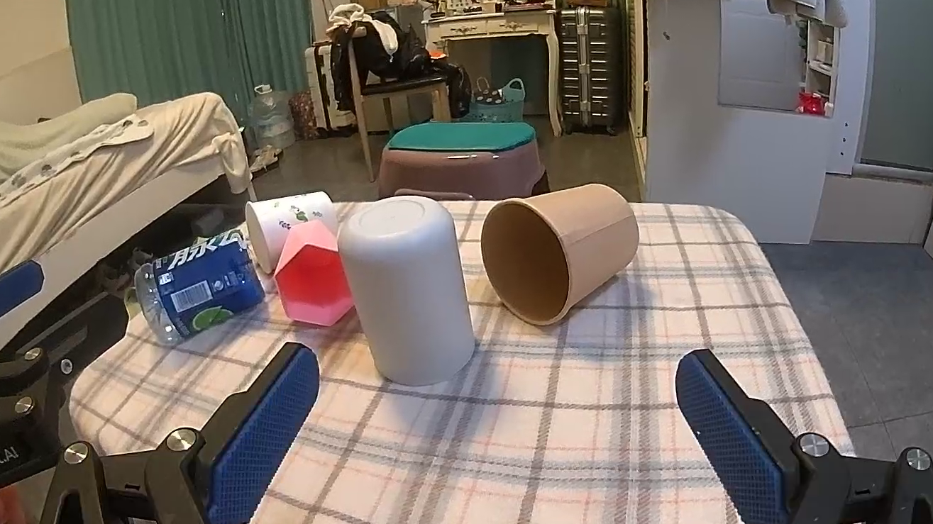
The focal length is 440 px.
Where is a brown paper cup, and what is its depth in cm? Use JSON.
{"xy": [592, 222], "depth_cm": 28.4}
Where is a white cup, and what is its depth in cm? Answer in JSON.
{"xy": [272, 218], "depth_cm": 36.5}
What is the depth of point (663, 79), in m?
1.115
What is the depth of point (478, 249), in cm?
39.8
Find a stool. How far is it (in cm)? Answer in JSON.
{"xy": [489, 161], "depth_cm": 79.8}
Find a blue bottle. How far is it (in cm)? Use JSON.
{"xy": [194, 289], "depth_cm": 28.6}
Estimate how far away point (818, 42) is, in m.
2.170
